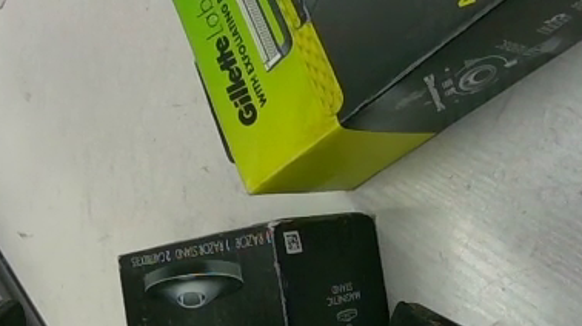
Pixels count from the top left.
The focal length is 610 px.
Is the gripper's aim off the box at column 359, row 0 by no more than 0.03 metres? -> No.
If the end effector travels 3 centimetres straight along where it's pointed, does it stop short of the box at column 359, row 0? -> Yes.
